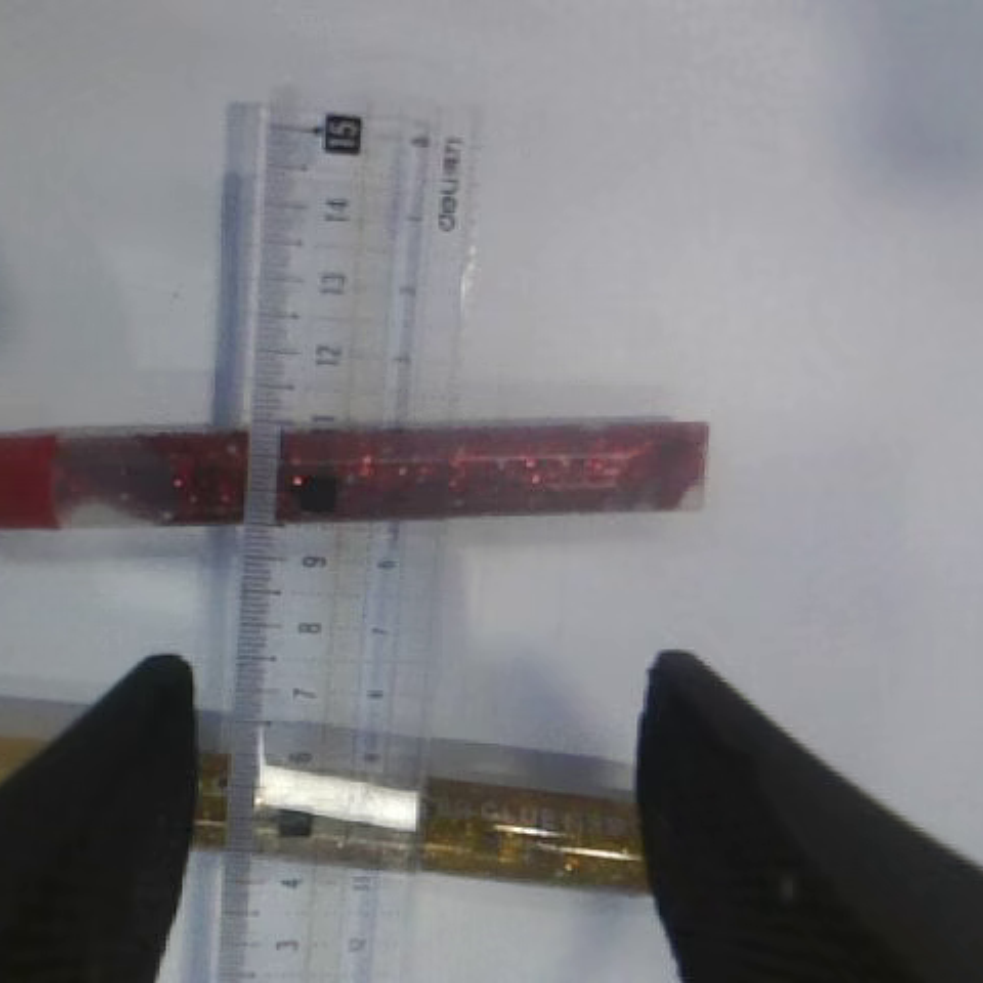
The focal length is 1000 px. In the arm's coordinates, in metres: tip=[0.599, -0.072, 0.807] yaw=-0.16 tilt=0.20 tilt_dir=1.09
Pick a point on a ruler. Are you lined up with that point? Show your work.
Ruler: pixel (351, 234)
Going straight down, the gripper lands at: (400, 608)
Gap right in the image ≈ -0.008 m
Gap up in the image ≈ 0.058 m
Image right, in the arm's axes = (cos(yaw), sin(yaw)) = (cos(-0.16), sin(-0.16)) = (0.987, -0.159)
Image up, in the arm's axes = (-sin(yaw), cos(yaw)) = (0.159, 0.987)
Move = gap right × image right + gap up × image up = -0.008 × (0.987, -0.159) + 0.058 × (0.159, 0.987) = (0.001, 0.059) m
New position = tip + move = (0.599, -0.072) + (0.001, 0.059) = (0.600, -0.013) m
Distance to move = √(0.001² + 0.059²) = 0.059 m
Lined up (within 0.02 m)? 0.059 ≥ 0.02, so no
